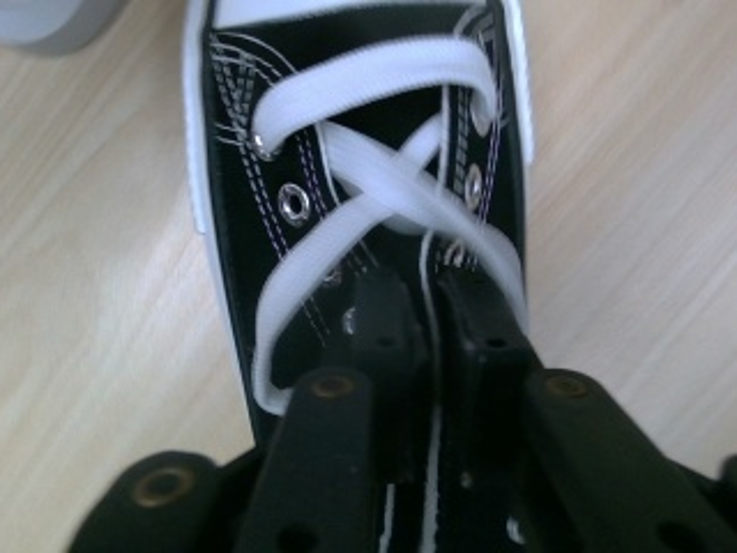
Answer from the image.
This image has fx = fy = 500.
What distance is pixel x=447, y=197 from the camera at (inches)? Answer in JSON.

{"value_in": 4.5}

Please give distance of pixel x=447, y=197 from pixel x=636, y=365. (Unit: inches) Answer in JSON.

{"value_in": 3.7}

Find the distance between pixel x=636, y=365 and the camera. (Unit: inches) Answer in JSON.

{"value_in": 6.2}

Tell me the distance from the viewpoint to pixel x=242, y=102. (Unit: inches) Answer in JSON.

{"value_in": 4.4}

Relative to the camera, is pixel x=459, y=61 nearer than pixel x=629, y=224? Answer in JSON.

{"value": true}

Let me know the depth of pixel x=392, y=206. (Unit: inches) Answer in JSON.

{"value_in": 4.5}

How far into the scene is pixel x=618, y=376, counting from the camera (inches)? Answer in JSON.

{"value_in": 6.2}

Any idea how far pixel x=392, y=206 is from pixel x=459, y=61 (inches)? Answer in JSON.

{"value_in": 1.3}

